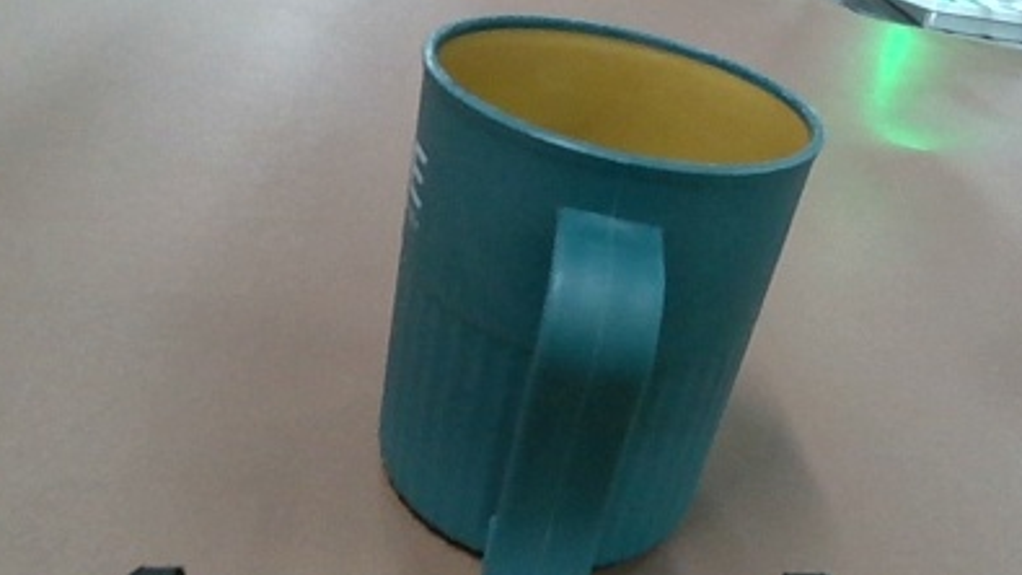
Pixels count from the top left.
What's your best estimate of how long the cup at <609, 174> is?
11.9 centimeters
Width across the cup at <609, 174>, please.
7.0 centimeters
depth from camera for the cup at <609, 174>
16.2 centimeters
